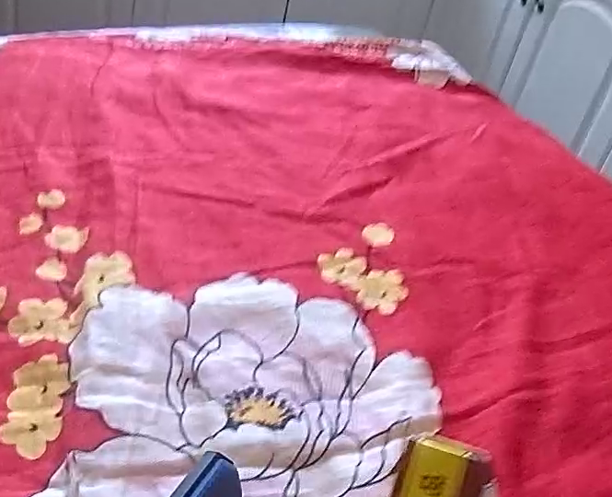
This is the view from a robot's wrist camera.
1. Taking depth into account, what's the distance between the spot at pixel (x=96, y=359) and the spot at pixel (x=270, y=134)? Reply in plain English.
The vector from the spot at pixel (x=96, y=359) to the spot at pixel (x=270, y=134) has a length of 21.2 centimetres.
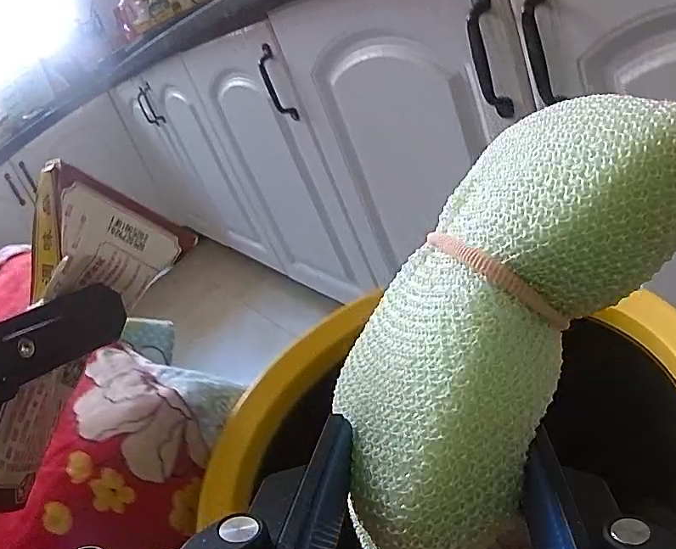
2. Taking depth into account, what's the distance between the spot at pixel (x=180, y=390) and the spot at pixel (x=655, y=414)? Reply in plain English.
The vector from the spot at pixel (x=180, y=390) to the spot at pixel (x=655, y=414) has a length of 27.5 centimetres.
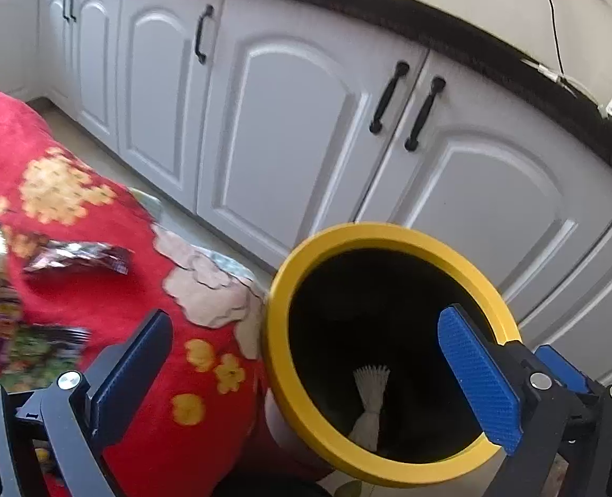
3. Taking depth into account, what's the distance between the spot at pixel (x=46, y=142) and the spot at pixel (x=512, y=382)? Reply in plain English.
The vector from the spot at pixel (x=46, y=142) to the spot at pixel (x=512, y=382) has a length of 35.5 centimetres.
